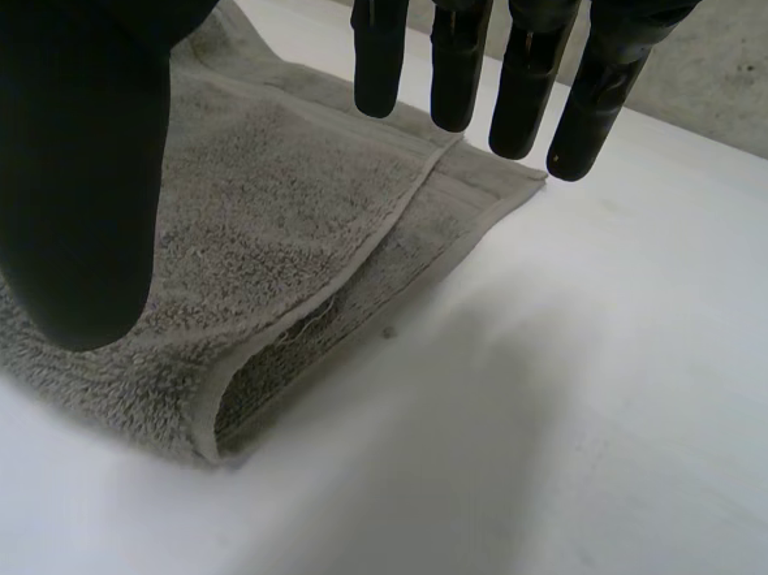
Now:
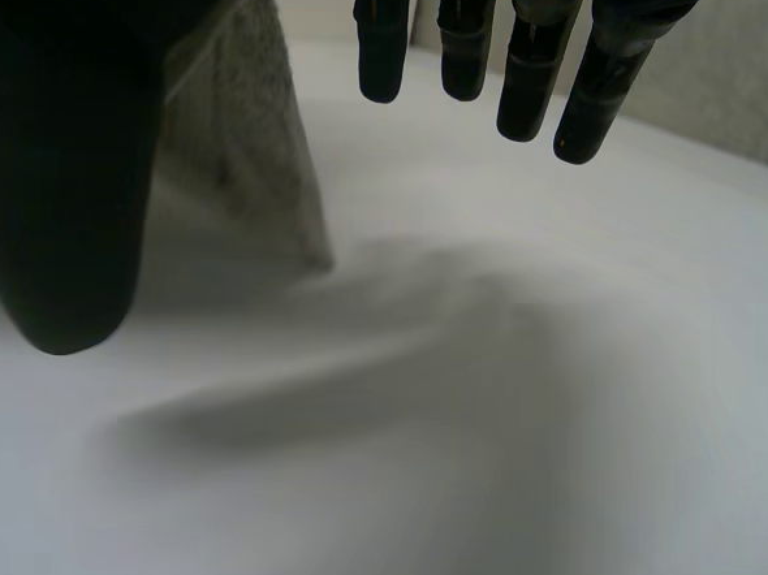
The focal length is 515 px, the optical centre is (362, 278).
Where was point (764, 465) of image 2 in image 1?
[484, 250]
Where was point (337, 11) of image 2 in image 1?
out of view
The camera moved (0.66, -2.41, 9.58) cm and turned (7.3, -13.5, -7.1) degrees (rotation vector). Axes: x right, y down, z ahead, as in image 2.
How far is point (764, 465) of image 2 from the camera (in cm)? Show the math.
Same point in image 1: (484, 250)
Lens distortion: small
Without the rotation = (484, 250) rotated by (-7.3, 13.5, 7.1) degrees = (622, 341)
Shift in x = 622 − 764 = -142 px
Pixels from centre = 622 − 362 = 260 px
Depth = (focal length × move right − pixels from centre × move ahead) / shift = (515 × 0.66 − 260 × 9.58) / (-142) = (339.9 − 2490.8) / (-142) = -2150.9 / (-142) = 15.1 cm
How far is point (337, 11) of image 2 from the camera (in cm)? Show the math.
Same point in image 1: out of view, so can't triangulate
Estimated depth ≈ 77.2 cm
